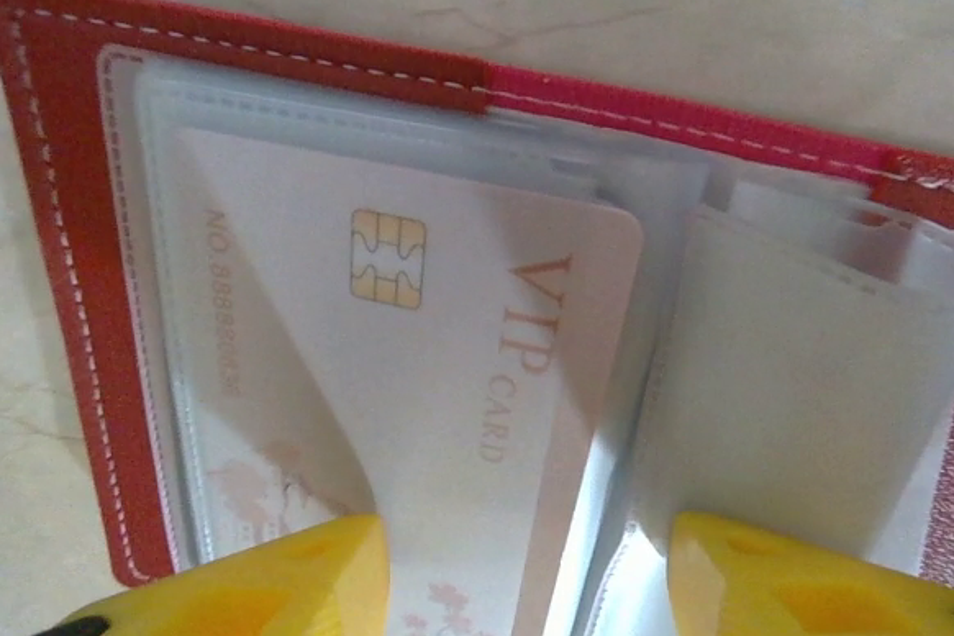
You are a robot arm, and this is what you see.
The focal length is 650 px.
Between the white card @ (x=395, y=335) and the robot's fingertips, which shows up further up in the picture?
The white card @ (x=395, y=335) is further up in the picture.
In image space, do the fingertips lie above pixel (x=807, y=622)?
Yes.
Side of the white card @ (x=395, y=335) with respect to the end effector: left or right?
Hmm, left.
